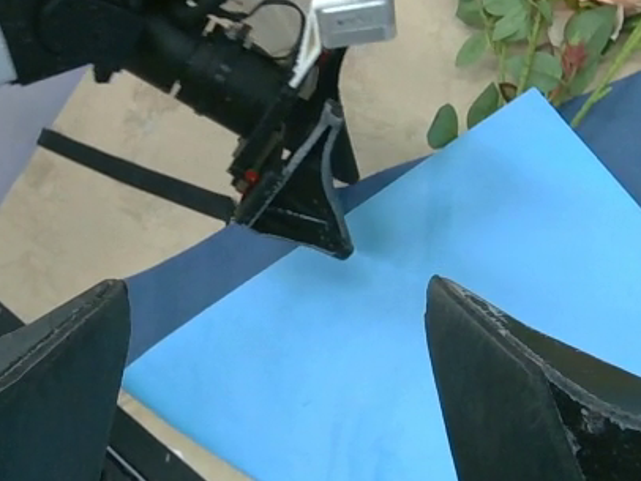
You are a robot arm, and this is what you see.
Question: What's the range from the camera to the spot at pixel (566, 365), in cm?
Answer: 9.2

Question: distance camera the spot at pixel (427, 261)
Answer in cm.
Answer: 47.7

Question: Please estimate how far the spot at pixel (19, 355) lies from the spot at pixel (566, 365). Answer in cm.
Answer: 8.1

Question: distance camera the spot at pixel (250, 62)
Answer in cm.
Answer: 38.0

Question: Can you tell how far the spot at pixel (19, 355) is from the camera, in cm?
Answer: 9.3

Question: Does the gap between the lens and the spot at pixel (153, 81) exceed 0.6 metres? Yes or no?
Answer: No.

